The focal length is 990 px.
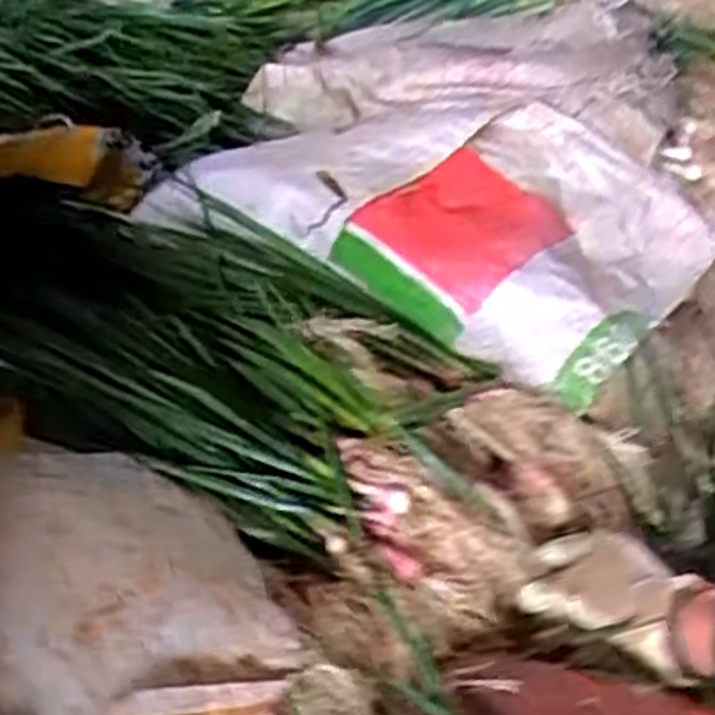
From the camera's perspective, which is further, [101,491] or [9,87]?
[9,87]

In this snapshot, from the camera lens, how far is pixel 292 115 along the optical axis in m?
1.080

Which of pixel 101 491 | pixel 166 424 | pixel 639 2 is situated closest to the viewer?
pixel 101 491

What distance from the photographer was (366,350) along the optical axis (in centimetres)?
80.1

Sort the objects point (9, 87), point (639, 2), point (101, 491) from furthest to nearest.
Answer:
point (639, 2) > point (9, 87) > point (101, 491)

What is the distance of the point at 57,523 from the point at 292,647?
0.540 feet

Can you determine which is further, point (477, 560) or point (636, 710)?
point (477, 560)

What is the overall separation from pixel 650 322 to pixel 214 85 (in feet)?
1.778

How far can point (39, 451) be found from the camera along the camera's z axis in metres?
0.652

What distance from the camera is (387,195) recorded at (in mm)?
909

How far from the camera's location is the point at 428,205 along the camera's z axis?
91.8cm

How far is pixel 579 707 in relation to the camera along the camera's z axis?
570mm

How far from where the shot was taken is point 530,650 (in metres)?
0.637

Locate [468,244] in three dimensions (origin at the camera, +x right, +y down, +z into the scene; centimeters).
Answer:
(9.8, -10.0, 87.9)

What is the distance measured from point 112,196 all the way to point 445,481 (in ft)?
1.879

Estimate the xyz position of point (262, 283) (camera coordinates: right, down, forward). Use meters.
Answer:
(-0.085, -0.066, 0.878)

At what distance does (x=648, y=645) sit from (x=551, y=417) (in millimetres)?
259

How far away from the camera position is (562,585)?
62.7 centimetres

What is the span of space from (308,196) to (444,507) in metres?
0.372

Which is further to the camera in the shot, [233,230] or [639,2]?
[639,2]

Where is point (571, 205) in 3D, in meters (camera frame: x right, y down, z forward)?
(0.205, -0.146, 0.962)

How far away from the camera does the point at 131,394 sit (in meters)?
0.716

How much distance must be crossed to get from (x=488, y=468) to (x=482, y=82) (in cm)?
45.2
